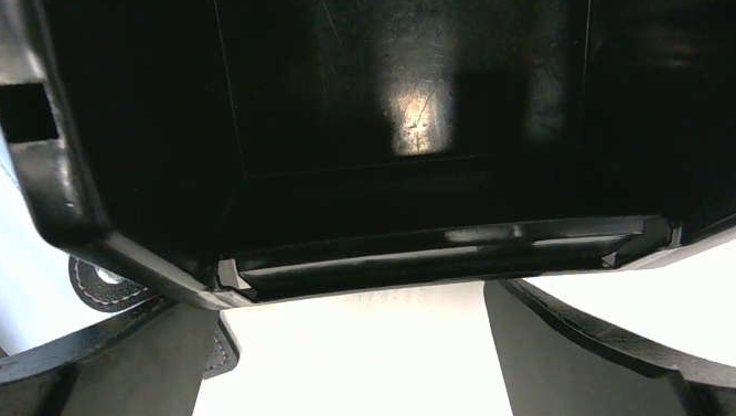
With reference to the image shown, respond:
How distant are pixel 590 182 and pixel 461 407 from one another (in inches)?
3.72

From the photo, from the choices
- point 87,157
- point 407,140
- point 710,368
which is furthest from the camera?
point 407,140

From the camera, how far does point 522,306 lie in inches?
4.63

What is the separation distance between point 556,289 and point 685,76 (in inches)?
2.97

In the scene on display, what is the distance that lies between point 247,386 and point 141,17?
4.86 inches

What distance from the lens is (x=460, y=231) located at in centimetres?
9.7

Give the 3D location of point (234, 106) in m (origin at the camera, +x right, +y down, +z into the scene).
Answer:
(-0.034, -0.026, 0.121)

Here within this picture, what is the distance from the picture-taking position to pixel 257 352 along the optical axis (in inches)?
6.02

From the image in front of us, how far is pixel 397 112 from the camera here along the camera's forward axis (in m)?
0.126

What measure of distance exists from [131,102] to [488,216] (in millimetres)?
71

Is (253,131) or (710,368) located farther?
(253,131)

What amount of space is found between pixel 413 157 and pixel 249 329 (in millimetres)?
75

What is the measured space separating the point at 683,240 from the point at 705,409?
0.159ft

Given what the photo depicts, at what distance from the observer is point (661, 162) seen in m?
0.104

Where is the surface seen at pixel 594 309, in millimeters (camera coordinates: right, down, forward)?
(74, 33, 156)

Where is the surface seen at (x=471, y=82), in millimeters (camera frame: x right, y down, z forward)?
(27, -32, 125)

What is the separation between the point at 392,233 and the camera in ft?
0.319

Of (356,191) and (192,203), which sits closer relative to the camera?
(192,203)

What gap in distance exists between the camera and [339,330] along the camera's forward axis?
0.152 metres

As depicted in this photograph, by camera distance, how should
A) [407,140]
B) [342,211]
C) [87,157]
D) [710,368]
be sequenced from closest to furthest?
[87,157], [710,368], [342,211], [407,140]

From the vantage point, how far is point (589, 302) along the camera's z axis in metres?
0.155

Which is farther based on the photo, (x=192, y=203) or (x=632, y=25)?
(x=632, y=25)

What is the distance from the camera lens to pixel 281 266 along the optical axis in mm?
92
